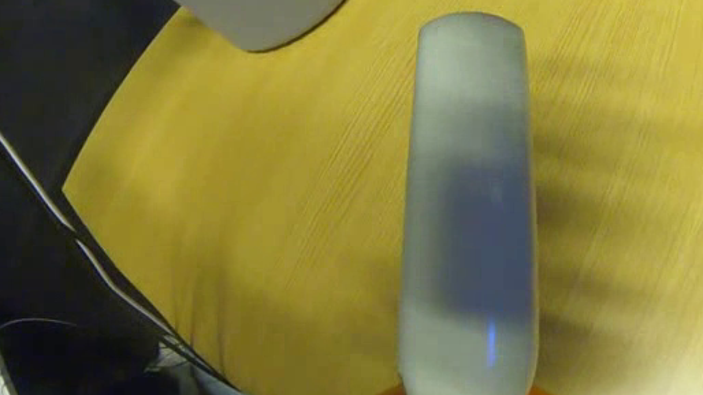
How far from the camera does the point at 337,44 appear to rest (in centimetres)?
36.1

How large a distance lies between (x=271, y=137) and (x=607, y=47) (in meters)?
0.27

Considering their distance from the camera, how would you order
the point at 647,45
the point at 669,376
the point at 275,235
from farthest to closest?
1. the point at 275,235
2. the point at 647,45
3. the point at 669,376

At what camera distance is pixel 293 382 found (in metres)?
0.27

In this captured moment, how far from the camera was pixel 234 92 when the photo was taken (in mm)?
410

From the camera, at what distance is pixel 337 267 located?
0.28 m

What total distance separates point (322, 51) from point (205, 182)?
165 mm

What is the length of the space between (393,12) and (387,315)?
27.5cm

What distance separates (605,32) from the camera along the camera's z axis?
0.24m

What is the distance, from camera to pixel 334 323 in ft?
0.87

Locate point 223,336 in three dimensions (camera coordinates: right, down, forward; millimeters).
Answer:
(-103, 117, 310)

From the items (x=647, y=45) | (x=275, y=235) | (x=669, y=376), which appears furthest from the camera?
(x=275, y=235)

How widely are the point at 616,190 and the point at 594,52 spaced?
11.3 cm

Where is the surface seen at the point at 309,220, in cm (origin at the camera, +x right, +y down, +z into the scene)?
(-2.9, 1.8, 30.3)

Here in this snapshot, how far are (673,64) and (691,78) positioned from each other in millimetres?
16

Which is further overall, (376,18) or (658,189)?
(376,18)

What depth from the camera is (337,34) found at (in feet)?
1.21

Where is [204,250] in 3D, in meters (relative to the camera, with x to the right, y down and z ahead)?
(-0.125, 0.049, 0.351)

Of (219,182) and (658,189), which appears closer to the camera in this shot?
(658,189)

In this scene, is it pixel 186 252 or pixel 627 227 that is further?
pixel 186 252

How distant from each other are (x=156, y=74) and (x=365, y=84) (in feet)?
1.20

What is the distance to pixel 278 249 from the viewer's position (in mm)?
309

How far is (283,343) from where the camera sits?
0.918ft
